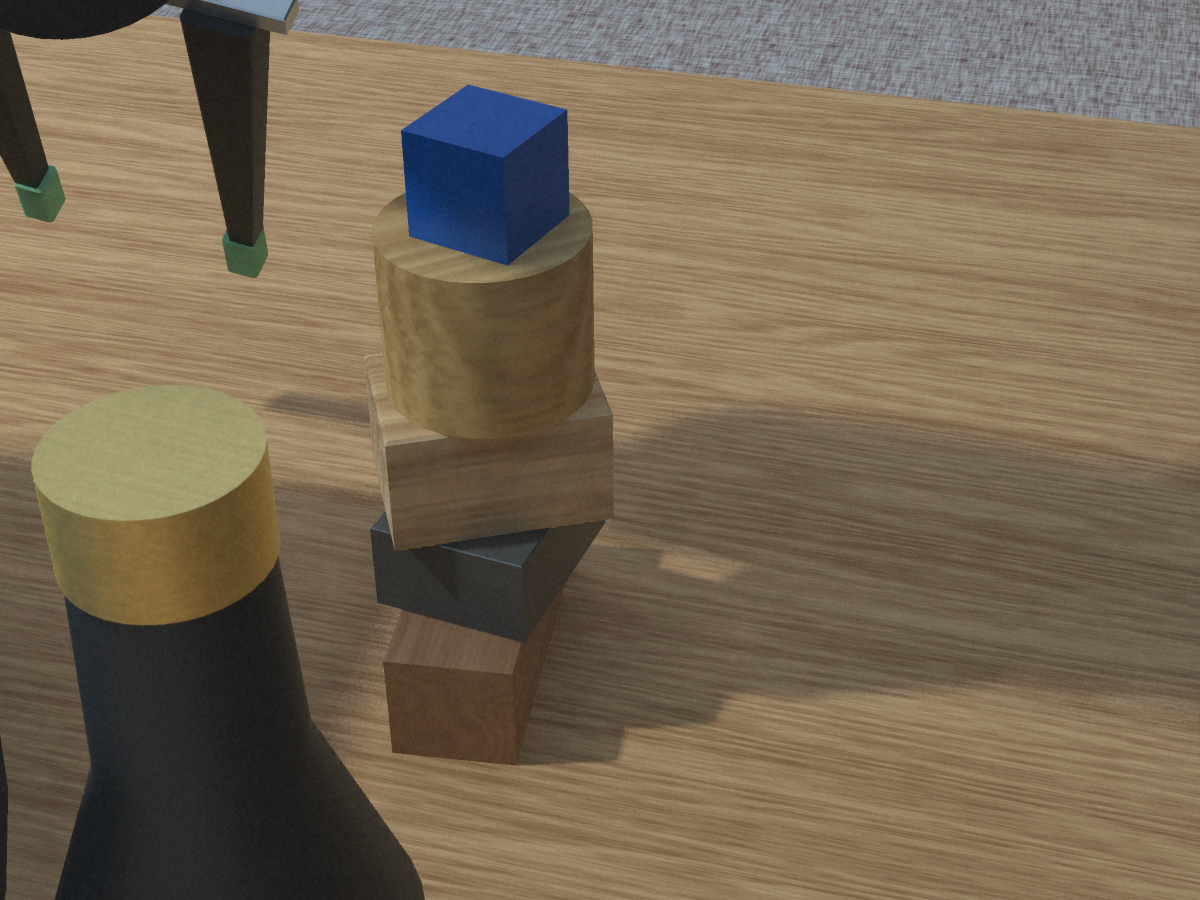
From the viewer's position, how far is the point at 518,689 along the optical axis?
519 mm

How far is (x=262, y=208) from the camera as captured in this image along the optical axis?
0.577m

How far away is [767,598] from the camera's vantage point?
1.909 feet

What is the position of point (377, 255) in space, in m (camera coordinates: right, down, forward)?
(-0.054, -0.048, 0.475)

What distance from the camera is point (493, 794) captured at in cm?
51.8

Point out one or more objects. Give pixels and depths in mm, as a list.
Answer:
- cube (486, 173): 454 mm

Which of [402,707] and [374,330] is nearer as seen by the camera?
[402,707]

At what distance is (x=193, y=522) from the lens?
24.2cm

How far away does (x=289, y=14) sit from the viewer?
491 mm

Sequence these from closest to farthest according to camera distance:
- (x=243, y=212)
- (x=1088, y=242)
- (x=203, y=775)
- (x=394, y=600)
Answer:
(x=203, y=775) → (x=394, y=600) → (x=243, y=212) → (x=1088, y=242)

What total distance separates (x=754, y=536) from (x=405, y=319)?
17.4 cm

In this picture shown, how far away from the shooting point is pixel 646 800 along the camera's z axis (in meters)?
0.515

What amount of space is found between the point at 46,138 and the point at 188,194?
3.43 inches

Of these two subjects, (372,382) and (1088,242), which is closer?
(372,382)

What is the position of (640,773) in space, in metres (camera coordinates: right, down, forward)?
(0.011, 0.087, 0.523)

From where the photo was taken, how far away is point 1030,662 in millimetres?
558

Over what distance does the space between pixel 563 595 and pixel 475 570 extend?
80 millimetres

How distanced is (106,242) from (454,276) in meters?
0.340
